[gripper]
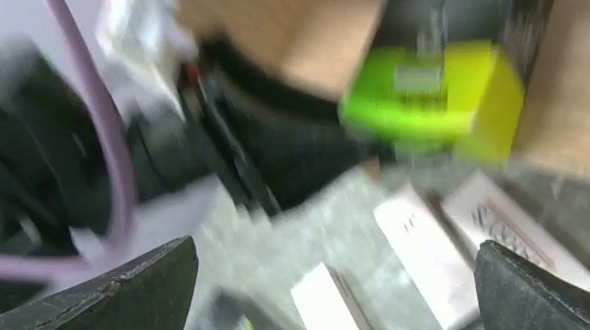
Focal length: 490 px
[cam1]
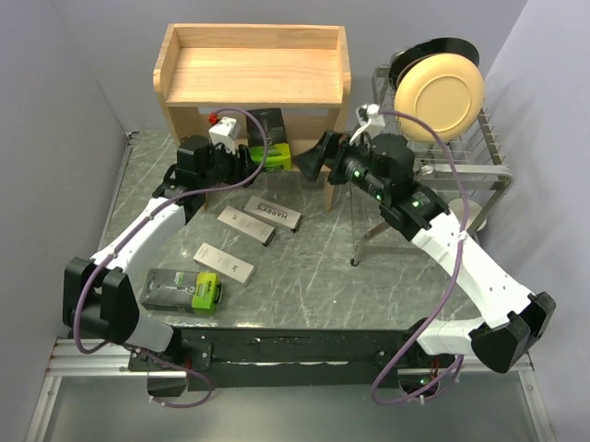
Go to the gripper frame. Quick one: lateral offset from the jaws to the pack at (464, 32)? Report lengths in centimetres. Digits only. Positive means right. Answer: +7.1
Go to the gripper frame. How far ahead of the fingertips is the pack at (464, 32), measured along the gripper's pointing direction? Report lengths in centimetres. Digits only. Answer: 17.0
